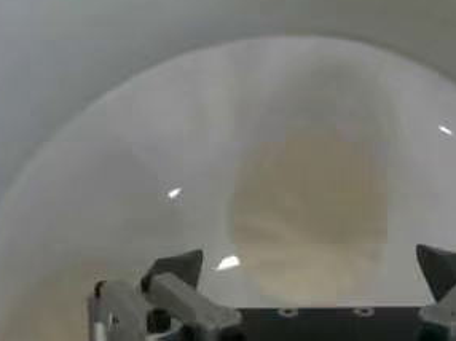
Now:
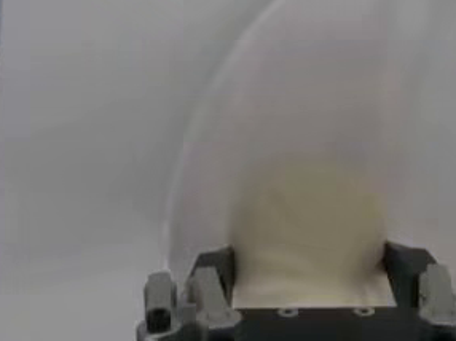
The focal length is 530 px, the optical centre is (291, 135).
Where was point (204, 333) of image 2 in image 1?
on the gripper
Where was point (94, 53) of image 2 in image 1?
out of view
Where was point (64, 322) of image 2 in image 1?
out of view
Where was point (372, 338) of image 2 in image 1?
on the gripper
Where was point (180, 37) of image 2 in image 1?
out of view
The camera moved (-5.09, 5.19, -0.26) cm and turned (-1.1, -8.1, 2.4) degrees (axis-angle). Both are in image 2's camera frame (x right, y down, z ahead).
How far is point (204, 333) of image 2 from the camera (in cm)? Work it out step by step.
Same point in image 1: it moves with the camera, so can't triangulate
Depth ≈ 14.9 cm
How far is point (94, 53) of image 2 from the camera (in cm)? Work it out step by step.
Same point in image 1: out of view, so can't triangulate
Depth ≈ 25.0 cm
